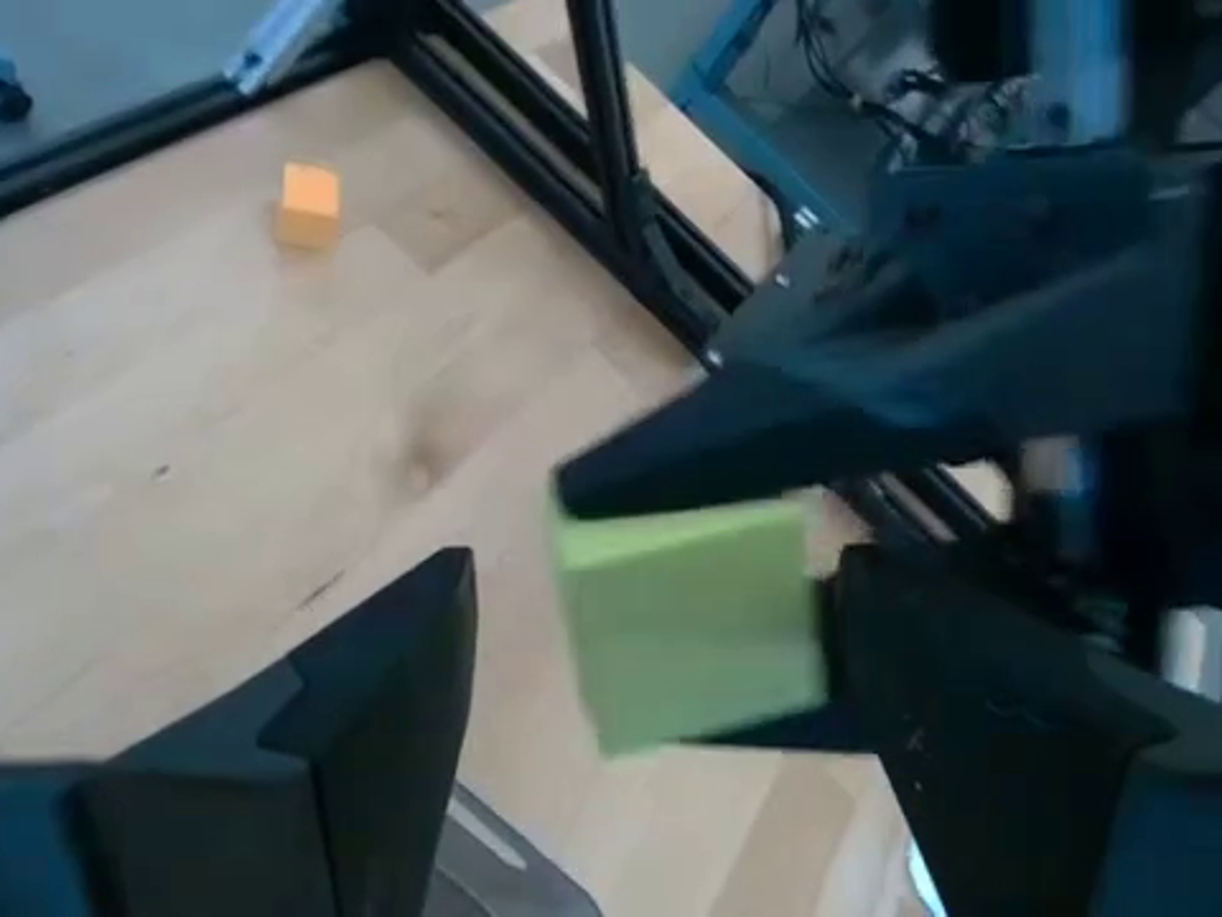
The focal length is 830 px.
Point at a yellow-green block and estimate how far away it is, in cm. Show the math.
Location: (688, 594)
Opposite edges: (568, 634), (811, 603)
Size in the image = sqrt((811 - 568)^2 + (634 - 603)^2) = 245 px
Physical size: about 3.3 cm
Depth = focal length * physical size / size in the image = 830 * 3.3 / 245 = 11.2 cm
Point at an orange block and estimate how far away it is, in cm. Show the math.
Location: (309, 207)
Opposite edges: (304, 244), (315, 166)
Size in the image = sqrt((315 - 304)^2 + (244 - 166)^2) = 79 px
Physical size: about 4.2 cm
Depth = focal length * physical size / size in the image = 830 * 4.2 / 79 = 44.1 cm
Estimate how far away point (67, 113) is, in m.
1.334
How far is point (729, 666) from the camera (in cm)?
11.5
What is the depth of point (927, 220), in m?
0.122
